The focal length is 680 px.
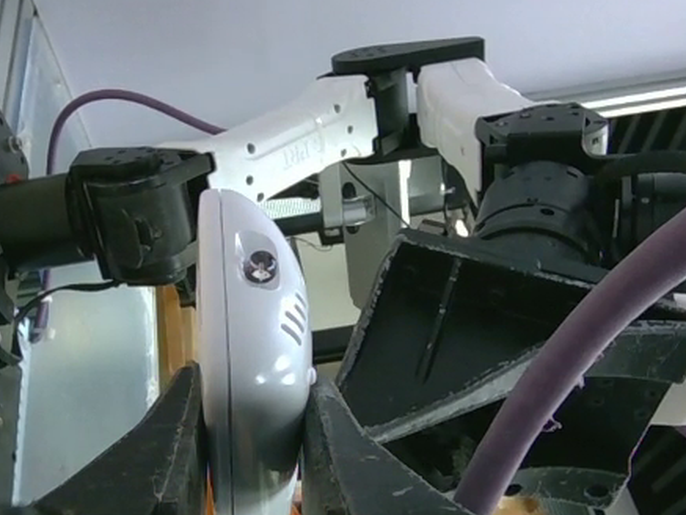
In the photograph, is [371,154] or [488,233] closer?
[488,233]

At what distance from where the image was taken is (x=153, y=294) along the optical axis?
3.477 ft

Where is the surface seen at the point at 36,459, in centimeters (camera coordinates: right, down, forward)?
(-22.1, 14.5, 45.7)

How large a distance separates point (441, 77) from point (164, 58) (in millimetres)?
334

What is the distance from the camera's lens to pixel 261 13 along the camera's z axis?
715mm

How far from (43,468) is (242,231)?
0.433 metres

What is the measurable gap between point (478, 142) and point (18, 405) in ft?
1.121

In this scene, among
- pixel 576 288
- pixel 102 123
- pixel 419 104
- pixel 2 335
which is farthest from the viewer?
pixel 102 123

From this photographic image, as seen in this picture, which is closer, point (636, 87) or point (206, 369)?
point (206, 369)

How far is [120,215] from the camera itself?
0.407 metres

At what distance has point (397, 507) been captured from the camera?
0.257 feet

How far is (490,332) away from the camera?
23.1 centimetres

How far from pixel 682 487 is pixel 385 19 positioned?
3206 millimetres

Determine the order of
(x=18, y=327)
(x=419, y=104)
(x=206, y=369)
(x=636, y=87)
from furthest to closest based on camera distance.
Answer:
(x=636, y=87) → (x=419, y=104) → (x=18, y=327) → (x=206, y=369)

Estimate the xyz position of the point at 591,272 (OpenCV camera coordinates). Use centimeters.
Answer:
(8.4, 0.6, 24.6)

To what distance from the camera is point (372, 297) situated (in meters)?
0.234

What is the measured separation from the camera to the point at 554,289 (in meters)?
0.233

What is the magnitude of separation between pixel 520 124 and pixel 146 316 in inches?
28.31

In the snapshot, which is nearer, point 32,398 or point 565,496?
point 565,496

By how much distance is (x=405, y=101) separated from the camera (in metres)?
0.587

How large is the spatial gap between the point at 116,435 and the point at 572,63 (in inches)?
26.76

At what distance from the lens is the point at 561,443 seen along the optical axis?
0.254 metres

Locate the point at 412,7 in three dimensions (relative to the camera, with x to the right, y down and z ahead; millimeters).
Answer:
(69, -264, 749)
